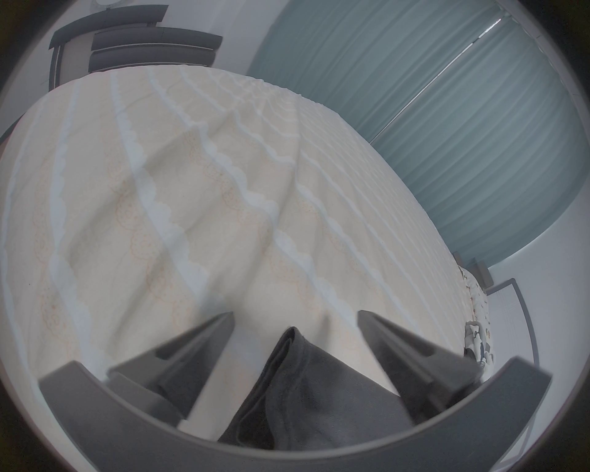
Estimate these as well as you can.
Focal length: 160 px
Question: What's the camera depth reading for the spot at (296, 243) in inches? Just the number.
Answer: 5.7

Question: I want to know how far the spot at (290, 281) is from the spot at (296, 243). (Unit: inches) Just the number.
Answer: 1.5

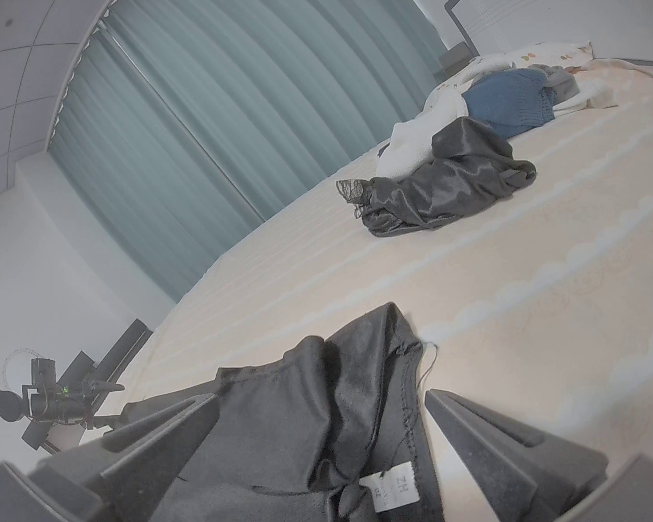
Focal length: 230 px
Question: What's the camera depth reading for the spot at (206, 174) in inches? Just the number.
Answer: 60.1

Question: I want to know how far the spot at (328, 75) is from the spot at (397, 421). (Unit: inches) Just the number.
Answer: 63.4

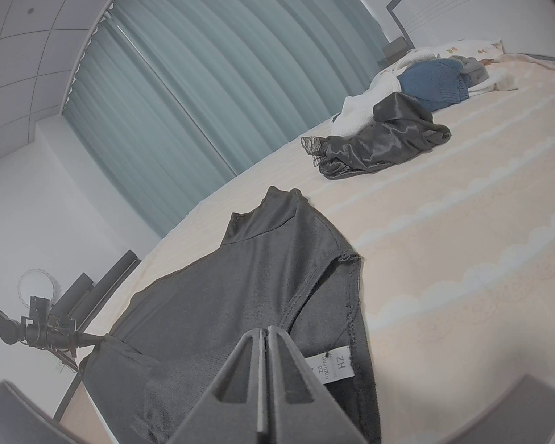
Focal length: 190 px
Question: What's the camera depth reading for the spot at (310, 98) in inches? Just the number.
Answer: 50.8

Question: I want to know how far the spot at (310, 98) is from the spot at (129, 207). (Unit: inches) Just the number.
Answer: 98.2

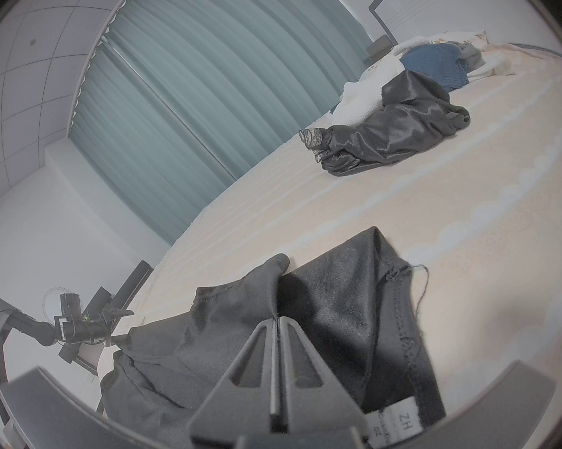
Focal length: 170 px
Question: What's the camera depth reading for the spot at (278, 71) in inches? Just the number.
Answer: 42.2

Question: I want to know how far the spot at (349, 202) is from the spot at (264, 198). (Unit: inches) Just the number.
Answer: 9.7

